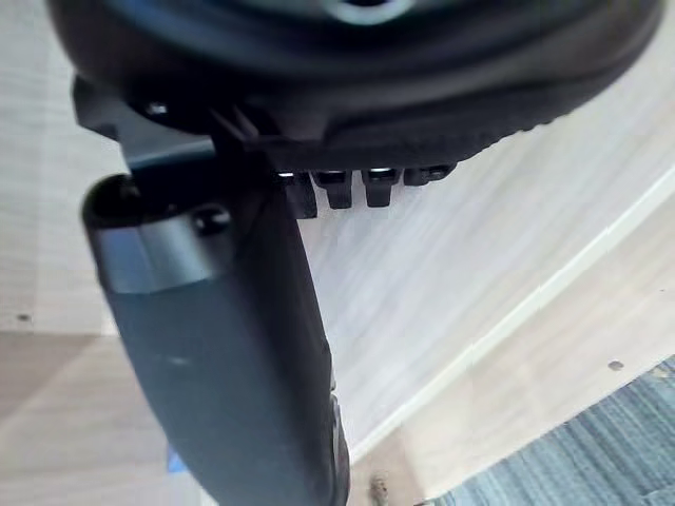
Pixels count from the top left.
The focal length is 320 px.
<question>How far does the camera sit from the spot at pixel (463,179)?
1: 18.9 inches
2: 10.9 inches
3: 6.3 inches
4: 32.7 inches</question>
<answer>3</answer>
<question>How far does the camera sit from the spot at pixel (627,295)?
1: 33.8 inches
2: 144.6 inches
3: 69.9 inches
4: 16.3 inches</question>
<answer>4</answer>
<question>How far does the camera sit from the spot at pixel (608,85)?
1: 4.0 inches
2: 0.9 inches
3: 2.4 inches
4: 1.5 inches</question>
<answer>3</answer>
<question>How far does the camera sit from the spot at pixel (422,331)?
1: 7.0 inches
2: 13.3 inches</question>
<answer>1</answer>
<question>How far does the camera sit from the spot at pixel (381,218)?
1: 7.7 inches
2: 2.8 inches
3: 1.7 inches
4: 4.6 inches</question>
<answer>1</answer>
